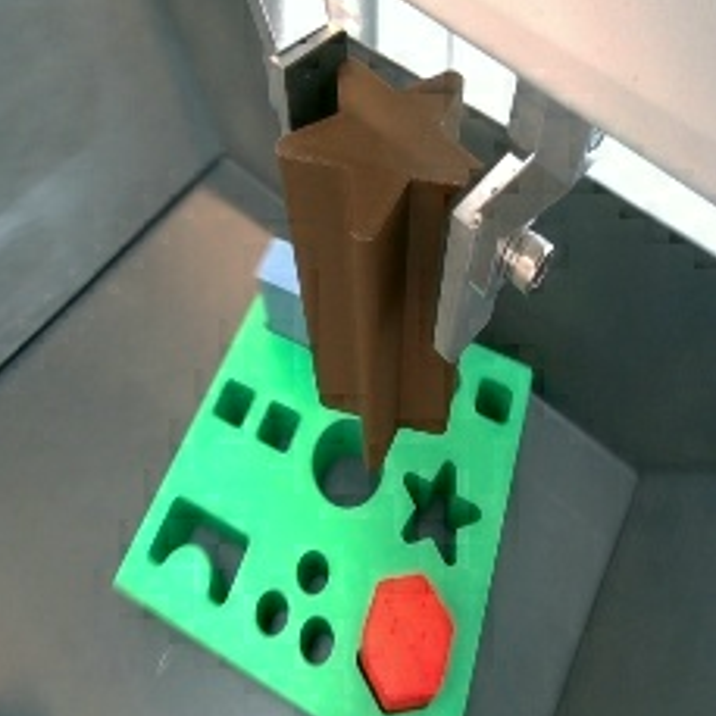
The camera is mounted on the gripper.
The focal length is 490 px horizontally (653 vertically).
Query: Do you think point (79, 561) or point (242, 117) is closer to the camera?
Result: point (79, 561)
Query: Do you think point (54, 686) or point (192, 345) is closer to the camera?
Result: point (54, 686)
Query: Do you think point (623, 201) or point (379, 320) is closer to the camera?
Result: point (379, 320)
